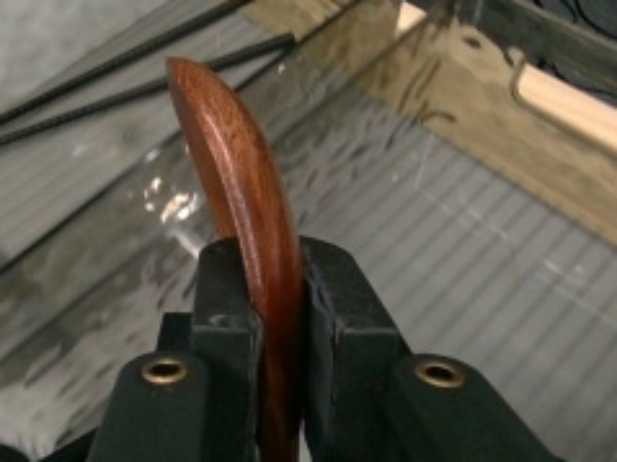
From the viewpoint of this photo, the point at column 471, row 169 is 11.6 inches away.
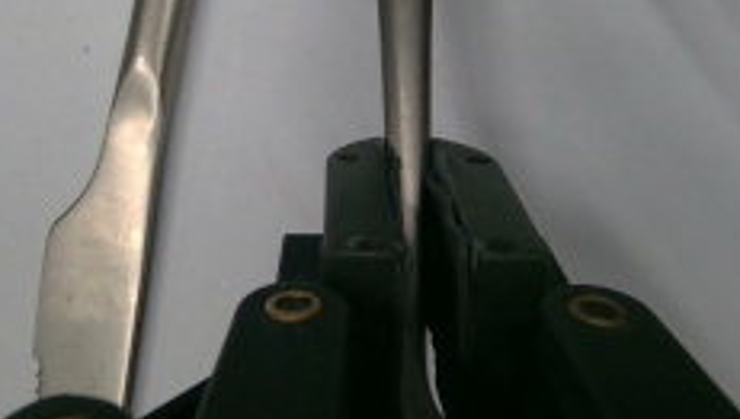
From the viewpoint of this photo, the point at column 171, row 318 is 5.3 inches away.
